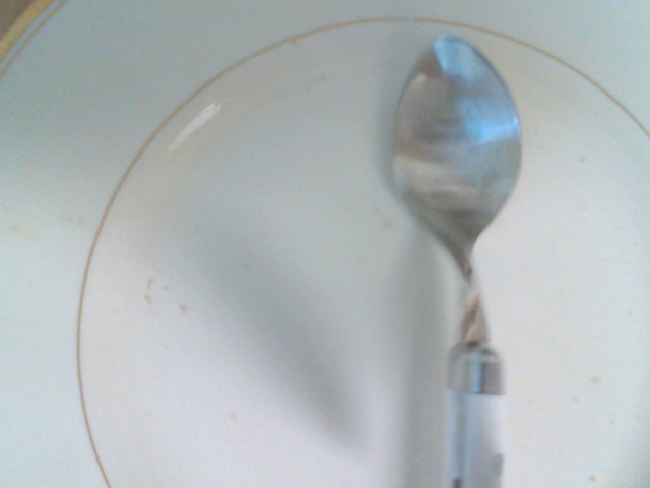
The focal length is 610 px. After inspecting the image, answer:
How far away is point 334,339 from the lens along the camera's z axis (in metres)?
0.18

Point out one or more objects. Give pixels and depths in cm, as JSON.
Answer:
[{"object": "spoon", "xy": [457, 153], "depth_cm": 17.6}, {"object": "plate", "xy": [204, 306], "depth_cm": 17.9}]

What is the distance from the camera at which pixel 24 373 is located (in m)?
0.16

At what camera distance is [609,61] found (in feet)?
0.60

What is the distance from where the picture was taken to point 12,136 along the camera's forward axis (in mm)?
170

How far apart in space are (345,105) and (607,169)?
0.269ft

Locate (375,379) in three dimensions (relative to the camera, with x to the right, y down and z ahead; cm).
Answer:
(1.4, 4.1, 18.0)

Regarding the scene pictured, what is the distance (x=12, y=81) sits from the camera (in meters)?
0.17

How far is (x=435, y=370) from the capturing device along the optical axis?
0.18 metres

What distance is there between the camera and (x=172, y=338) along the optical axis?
177 millimetres

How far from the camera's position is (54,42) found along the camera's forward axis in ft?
0.56

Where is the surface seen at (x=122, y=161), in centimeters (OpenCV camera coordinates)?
(-5.8, -2.2, 17.6)

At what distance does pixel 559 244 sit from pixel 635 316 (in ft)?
0.10

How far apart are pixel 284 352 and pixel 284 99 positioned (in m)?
0.07

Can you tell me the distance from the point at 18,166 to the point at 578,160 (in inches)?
6.35
